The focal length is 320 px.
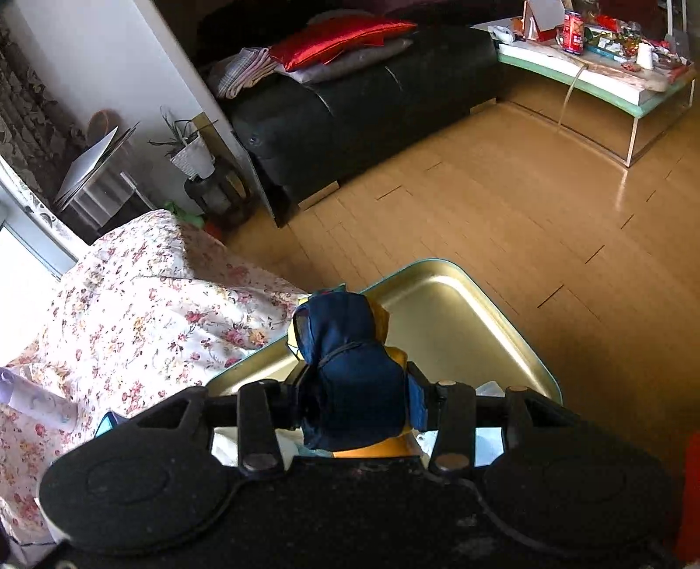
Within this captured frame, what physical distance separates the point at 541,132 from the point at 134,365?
1.28 metres

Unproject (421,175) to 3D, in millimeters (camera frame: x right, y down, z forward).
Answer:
(197, -351, 965)

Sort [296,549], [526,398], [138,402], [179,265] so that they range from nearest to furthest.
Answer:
[296,549] < [526,398] < [138,402] < [179,265]

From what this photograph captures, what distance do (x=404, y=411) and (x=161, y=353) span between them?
383mm

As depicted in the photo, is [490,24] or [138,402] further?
[490,24]

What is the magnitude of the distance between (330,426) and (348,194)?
0.98 metres

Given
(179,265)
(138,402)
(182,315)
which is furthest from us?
(179,265)

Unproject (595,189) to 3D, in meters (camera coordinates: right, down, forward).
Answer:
(0.679, -0.283, 0.724)

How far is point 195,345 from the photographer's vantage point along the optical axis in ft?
1.20

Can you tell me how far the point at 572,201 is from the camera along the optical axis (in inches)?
28.87

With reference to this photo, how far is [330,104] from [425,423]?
919 mm

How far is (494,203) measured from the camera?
81.5 cm

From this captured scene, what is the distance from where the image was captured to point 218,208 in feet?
3.58

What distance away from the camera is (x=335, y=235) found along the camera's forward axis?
939 mm

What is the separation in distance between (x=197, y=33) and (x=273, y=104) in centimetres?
125.6

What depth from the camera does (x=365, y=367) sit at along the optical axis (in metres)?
0.11

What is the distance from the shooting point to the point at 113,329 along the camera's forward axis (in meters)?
0.44

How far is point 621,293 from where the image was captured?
55.9cm

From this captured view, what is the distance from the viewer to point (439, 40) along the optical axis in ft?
2.70

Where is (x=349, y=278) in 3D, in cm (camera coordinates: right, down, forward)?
(-2.4, -2.5, 83.7)

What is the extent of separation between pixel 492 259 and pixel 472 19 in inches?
61.59

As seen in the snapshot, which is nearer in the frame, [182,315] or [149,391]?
[149,391]

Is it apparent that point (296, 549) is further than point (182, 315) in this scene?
No
